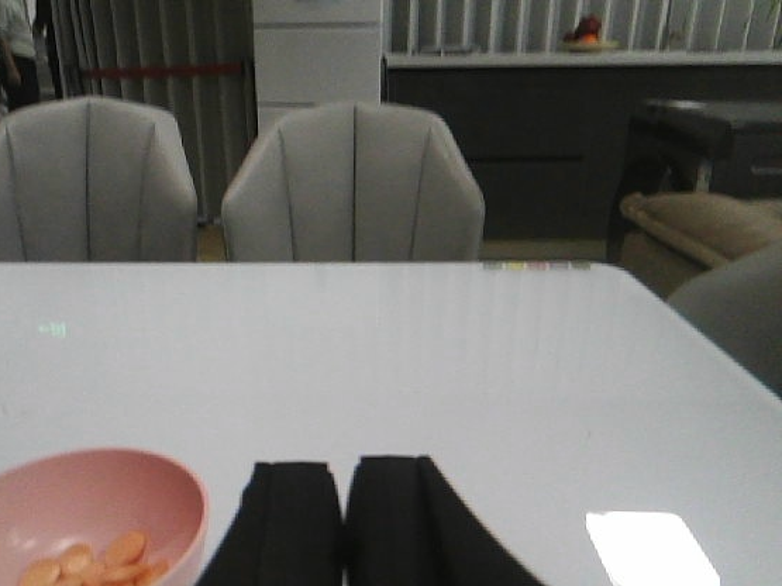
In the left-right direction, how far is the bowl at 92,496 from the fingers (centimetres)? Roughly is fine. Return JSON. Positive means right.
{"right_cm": -13}
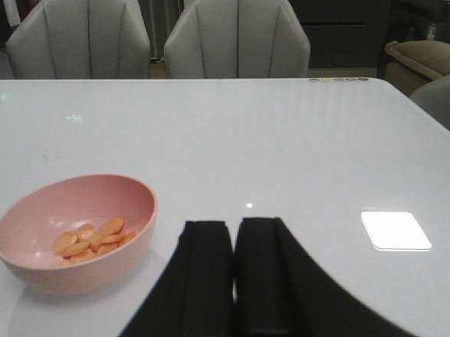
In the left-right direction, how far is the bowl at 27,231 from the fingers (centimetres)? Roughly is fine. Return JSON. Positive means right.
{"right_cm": -18}
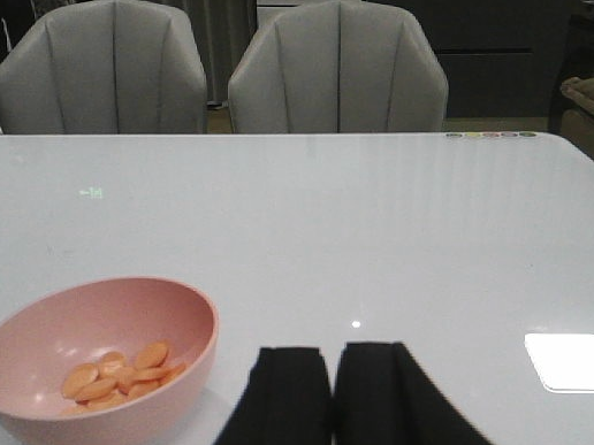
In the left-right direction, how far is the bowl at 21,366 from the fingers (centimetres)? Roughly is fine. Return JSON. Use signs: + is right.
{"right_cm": -18}
